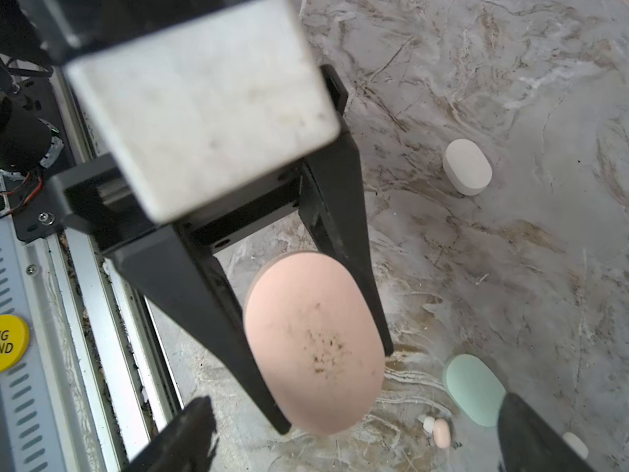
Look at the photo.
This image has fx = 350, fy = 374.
How wide is the white case at (466,165), for grasping purposes? -> 4.7cm
Report the depth value at the pink charging case at (314,339). -> 11.2cm
how wide the pink charging case at (314,339) is? -> 4.0cm
how long the pink charging case at (314,339) in real life -> 5.8cm
Compare the depth of the mint case at (474,390) and the marble table at (619,177). Which is farther? -> the marble table
Tell me the distance from the viewpoint to the pink earbud at (441,433). -> 30.5cm
